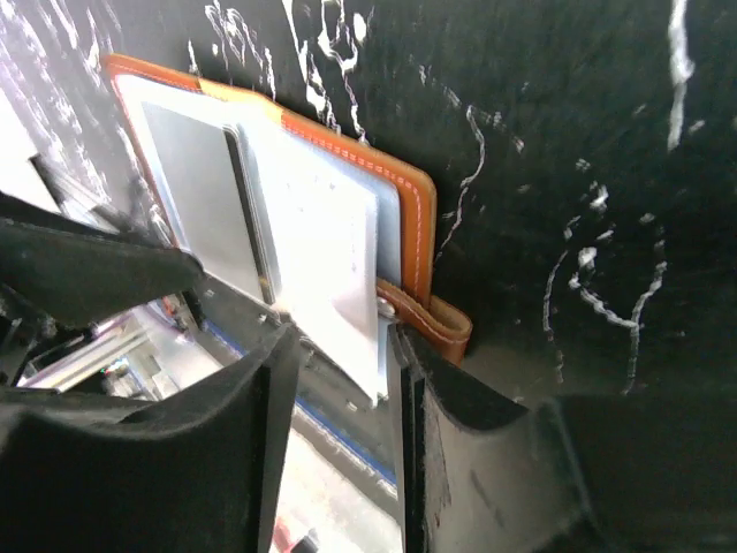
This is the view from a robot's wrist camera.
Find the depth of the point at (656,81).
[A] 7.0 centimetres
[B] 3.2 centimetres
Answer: [A] 7.0 centimetres
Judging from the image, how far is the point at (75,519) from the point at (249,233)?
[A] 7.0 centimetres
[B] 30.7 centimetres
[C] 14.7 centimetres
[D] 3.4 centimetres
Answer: [C] 14.7 centimetres
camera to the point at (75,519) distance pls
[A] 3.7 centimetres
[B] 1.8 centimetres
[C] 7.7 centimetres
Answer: [A] 3.7 centimetres
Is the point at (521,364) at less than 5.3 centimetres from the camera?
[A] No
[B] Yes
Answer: [A] No
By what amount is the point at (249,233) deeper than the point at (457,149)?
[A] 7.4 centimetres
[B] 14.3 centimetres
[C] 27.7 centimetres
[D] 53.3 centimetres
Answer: [A] 7.4 centimetres
